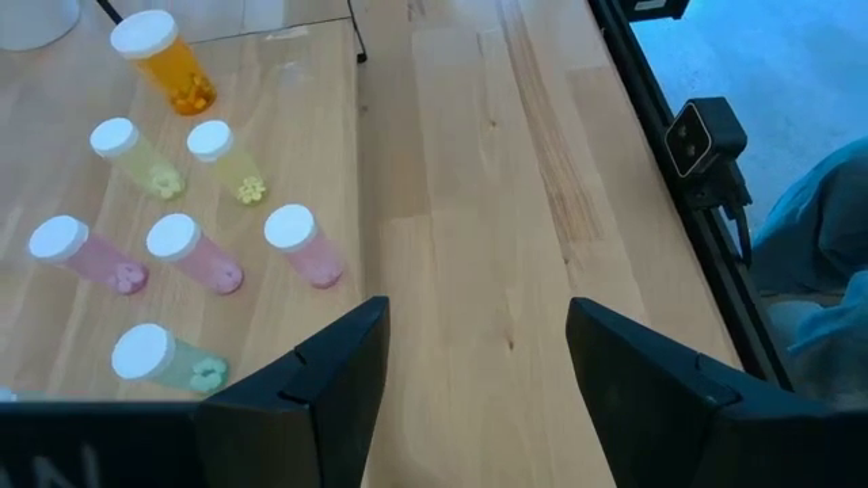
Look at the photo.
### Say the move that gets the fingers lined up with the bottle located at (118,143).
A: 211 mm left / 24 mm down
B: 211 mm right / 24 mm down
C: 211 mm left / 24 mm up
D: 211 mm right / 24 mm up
C

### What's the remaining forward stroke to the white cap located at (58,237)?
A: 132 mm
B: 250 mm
A

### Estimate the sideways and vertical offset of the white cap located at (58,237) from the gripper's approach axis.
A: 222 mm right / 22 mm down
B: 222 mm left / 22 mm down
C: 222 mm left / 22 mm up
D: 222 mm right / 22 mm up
B

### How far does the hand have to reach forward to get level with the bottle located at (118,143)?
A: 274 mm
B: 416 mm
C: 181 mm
C

